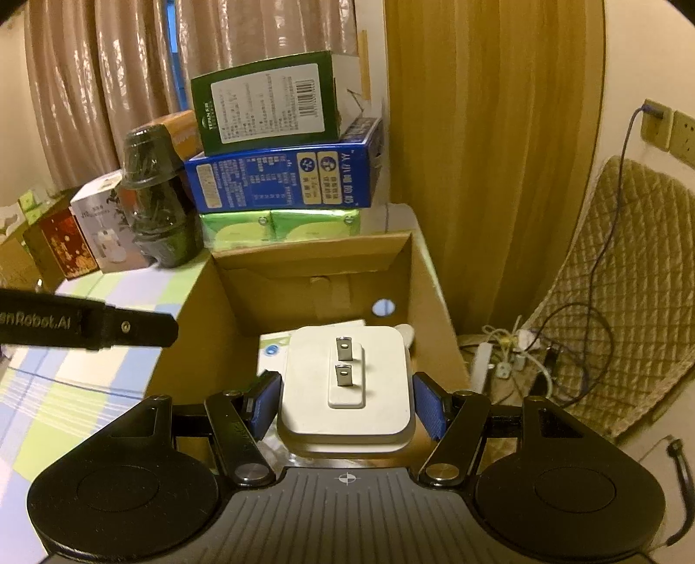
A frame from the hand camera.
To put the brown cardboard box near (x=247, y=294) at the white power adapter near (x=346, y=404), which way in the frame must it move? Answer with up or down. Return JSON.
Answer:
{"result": "down"}
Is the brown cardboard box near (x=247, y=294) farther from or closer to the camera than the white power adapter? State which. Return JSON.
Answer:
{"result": "farther"}
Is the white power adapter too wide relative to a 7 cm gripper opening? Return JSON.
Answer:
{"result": false}
